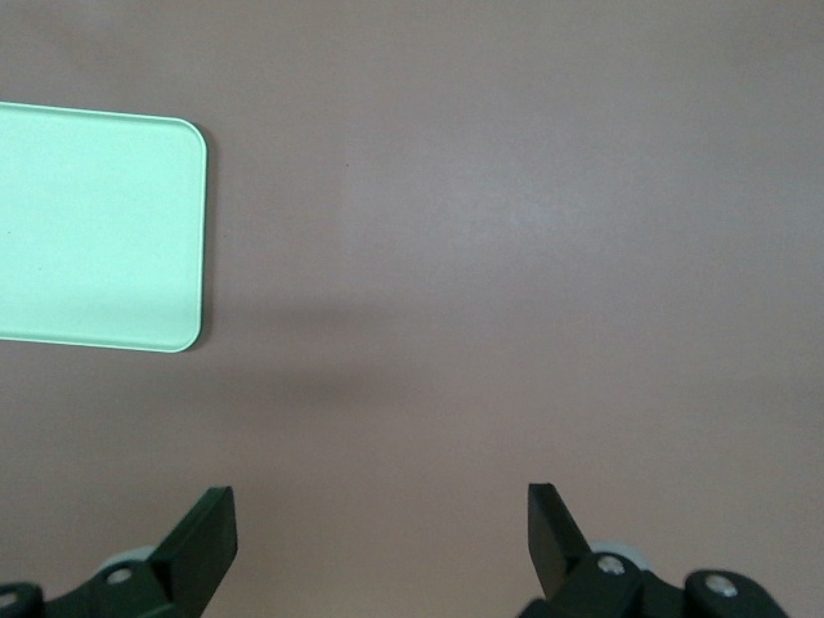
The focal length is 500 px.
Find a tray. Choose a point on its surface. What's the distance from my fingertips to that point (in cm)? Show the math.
Where the fingertips would meet: pixel (382, 492), depth ≈ 16.4 cm
Tray: pixel (104, 187), depth ≈ 56.2 cm
Ahead = object depth − fingertip depth = 56.2 − 16.4 = 39.8 cm
Right of the fingertips ≈ -34.3 cm
Down from the fingertips ≈ -20.1 cm
Total distance = √(ahead² + right² + down²) = √(39.8² + (-34.3)² + (-20.1)²) = 56.3 cm
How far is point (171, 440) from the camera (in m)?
0.605
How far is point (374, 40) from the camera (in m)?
0.551
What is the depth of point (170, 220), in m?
0.569
